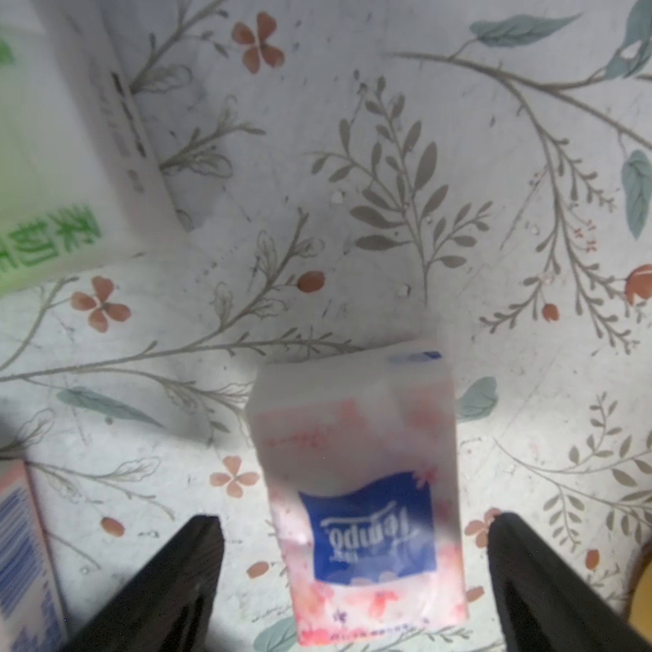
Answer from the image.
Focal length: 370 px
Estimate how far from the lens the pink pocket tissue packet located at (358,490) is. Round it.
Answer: 9cm
